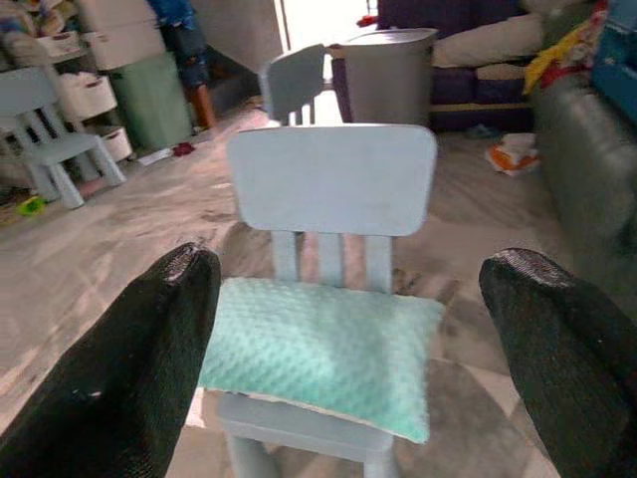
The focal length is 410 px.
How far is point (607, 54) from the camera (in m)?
1.101
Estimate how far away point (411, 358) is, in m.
0.599
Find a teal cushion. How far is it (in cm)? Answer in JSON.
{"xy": [343, 353], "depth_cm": 61.1}
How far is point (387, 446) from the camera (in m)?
0.581
